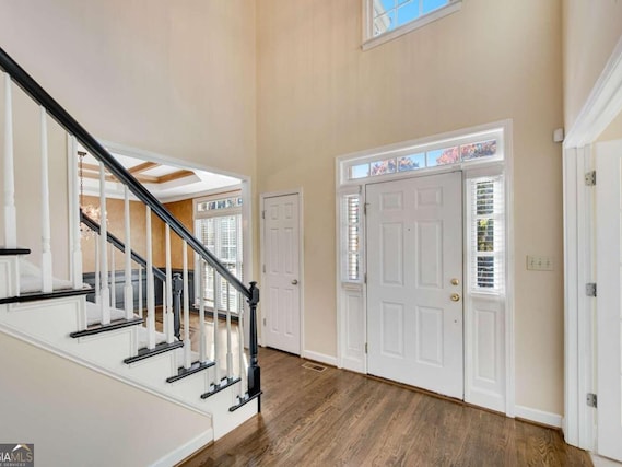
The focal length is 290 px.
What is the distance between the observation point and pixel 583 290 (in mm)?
1936

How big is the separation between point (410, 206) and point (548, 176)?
1043 millimetres

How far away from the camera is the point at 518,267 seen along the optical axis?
2.25 metres

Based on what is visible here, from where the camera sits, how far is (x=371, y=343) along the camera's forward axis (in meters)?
2.98

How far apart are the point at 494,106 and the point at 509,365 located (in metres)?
2.11

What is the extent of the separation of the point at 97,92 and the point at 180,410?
2.65 metres

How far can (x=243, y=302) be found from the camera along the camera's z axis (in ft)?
13.0

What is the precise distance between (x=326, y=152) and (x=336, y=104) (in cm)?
54

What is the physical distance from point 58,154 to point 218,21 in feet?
8.11

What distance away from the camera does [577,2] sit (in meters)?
1.66

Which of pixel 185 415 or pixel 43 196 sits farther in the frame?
pixel 185 415

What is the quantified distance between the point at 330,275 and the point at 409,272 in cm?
90

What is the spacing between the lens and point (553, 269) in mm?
2131

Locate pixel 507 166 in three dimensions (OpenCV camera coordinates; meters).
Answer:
(1.59, -0.54, 2.28)

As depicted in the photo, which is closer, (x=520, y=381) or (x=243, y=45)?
(x=520, y=381)

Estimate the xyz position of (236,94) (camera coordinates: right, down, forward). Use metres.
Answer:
(-0.96, -1.79, 3.70)

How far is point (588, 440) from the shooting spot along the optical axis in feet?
6.25

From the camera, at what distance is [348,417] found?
2289mm

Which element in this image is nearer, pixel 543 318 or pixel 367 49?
pixel 543 318

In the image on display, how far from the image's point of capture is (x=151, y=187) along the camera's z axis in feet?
19.2

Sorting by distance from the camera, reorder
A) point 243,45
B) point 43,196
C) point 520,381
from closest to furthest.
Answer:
point 43,196 < point 520,381 < point 243,45

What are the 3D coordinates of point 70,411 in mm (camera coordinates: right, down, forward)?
(-1166, 866, 1397)

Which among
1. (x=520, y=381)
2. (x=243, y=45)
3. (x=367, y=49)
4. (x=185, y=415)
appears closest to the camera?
(x=185, y=415)
